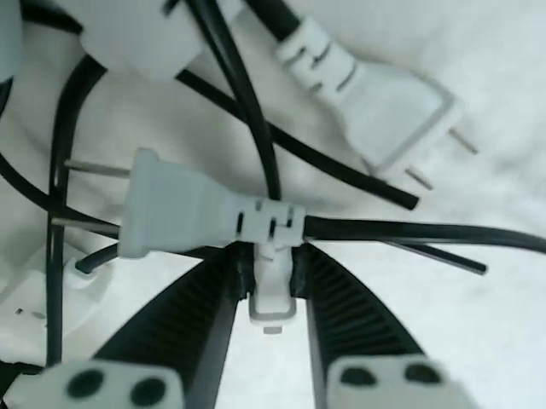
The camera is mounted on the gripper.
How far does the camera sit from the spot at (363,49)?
About 8.4 cm from the camera.
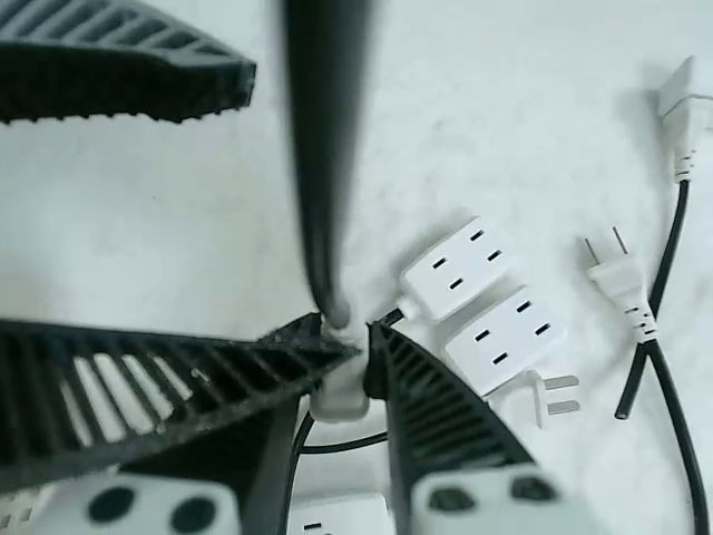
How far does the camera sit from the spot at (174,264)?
About 24.8 cm from the camera.
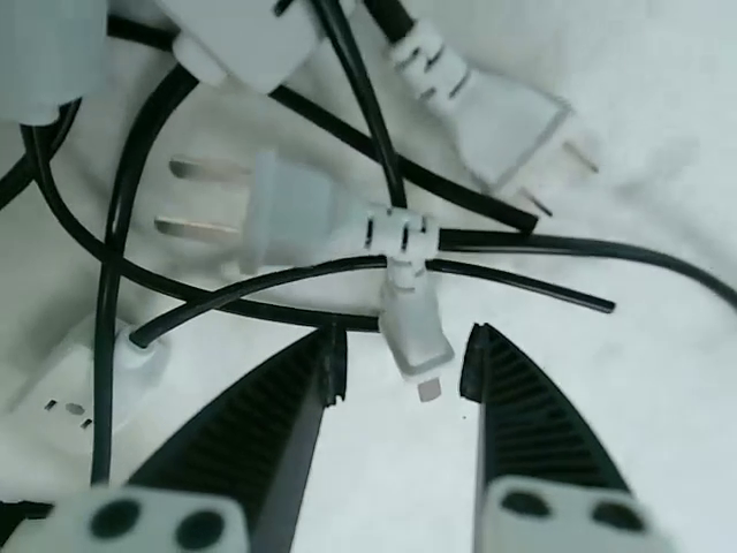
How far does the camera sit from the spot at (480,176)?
About 10.6 cm from the camera.
